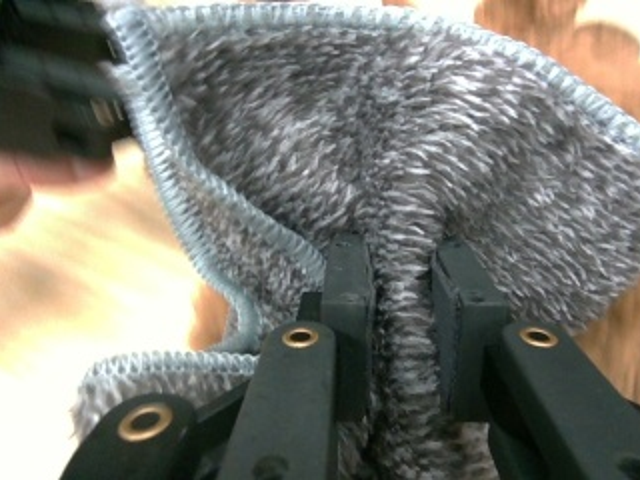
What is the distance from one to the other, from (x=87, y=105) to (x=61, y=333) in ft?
0.469

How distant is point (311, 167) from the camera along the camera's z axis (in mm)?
121

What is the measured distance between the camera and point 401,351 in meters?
0.098

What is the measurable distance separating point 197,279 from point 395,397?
17.0 cm

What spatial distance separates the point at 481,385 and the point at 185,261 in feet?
0.655

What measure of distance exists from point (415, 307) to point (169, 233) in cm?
19.3

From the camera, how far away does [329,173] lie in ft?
0.399

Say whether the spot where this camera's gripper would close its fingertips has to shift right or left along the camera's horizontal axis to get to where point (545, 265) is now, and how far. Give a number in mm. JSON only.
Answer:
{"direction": "right", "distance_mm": 50}

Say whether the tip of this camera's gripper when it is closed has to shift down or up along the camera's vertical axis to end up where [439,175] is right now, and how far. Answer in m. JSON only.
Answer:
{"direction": "up", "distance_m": 0.024}

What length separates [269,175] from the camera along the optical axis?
0.401ft

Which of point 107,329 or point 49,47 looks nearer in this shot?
point 49,47

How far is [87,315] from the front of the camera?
0.241m

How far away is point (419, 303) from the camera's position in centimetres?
10.2

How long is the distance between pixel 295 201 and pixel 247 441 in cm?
8.0

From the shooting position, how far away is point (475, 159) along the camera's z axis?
112mm

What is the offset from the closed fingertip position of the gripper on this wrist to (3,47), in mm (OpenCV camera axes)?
(-120, -69, 37)

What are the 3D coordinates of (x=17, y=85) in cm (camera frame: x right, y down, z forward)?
(-9.2, -4.7, 14.0)

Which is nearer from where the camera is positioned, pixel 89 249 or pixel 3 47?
pixel 3 47

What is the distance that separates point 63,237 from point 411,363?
0.799ft

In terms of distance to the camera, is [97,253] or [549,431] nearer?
[549,431]

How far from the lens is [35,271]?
0.848 feet

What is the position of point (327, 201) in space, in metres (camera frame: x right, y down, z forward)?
(0.002, -0.011, 0.124)

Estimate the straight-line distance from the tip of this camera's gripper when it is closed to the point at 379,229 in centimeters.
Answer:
1.2

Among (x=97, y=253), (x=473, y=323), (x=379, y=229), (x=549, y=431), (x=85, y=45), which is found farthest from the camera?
(x=97, y=253)

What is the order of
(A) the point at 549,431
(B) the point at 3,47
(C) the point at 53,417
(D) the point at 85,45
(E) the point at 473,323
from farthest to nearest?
(C) the point at 53,417
(D) the point at 85,45
(B) the point at 3,47
(E) the point at 473,323
(A) the point at 549,431

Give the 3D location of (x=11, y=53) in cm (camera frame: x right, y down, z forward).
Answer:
(-9.8, -6.0, 14.7)

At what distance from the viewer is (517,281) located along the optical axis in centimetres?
12.9
